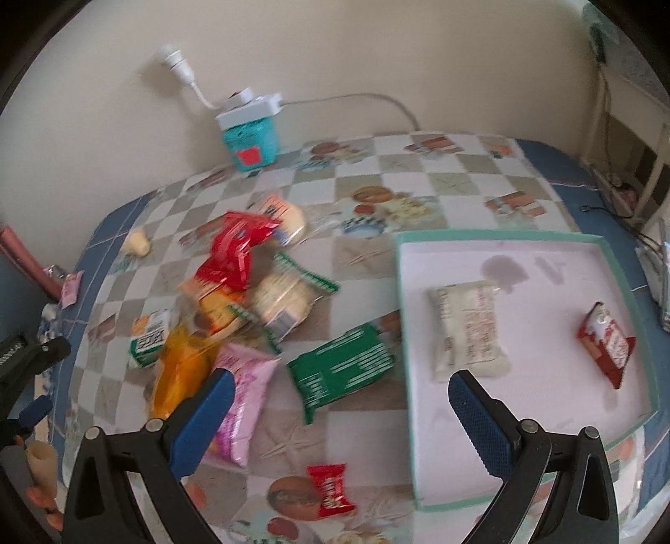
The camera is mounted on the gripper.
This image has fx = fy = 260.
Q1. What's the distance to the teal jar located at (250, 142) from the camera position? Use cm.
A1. 36.1 cm

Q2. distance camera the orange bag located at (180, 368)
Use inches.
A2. 7.1 in

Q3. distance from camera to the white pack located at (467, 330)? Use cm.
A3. 18.2 cm

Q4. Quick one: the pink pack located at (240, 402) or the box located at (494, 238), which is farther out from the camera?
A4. The box

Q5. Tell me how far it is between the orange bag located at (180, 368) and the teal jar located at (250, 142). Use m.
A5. 0.366 m

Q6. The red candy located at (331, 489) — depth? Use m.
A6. 0.141 m

